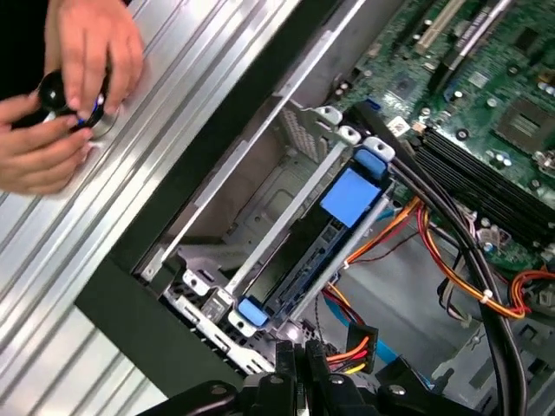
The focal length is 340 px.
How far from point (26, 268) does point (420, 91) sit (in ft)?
1.540

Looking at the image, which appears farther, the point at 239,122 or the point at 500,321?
the point at 500,321

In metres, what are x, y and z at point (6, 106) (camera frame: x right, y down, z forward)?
(-0.288, -0.112, 0.360)

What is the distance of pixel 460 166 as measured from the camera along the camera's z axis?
30.6 centimetres

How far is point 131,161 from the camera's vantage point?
38.6 cm

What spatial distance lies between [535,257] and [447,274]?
123 mm

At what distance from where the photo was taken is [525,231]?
29.3 cm

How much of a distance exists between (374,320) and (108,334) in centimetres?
23.6

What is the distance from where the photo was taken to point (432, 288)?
0.324 meters

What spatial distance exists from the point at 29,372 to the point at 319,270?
0.387m

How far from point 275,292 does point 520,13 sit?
1.125 ft

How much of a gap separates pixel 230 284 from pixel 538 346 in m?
0.224

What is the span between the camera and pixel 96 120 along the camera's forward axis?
0.374m

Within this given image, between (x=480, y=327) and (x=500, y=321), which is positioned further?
(x=480, y=327)

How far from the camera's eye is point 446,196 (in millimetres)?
258

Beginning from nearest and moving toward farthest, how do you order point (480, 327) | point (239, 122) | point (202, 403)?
point (202, 403), point (239, 122), point (480, 327)

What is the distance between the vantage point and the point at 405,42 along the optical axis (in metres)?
0.327

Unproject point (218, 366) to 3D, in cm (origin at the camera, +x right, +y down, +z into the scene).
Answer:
(-3.0, 8.0, 17.6)

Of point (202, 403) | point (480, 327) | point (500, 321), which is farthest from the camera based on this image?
point (480, 327)

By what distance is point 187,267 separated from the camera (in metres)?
0.199

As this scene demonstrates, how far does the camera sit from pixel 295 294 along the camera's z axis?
0.641 feet

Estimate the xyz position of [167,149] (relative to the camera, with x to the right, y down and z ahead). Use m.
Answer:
(-0.122, -0.069, 0.381)

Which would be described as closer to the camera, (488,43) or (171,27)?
(488,43)
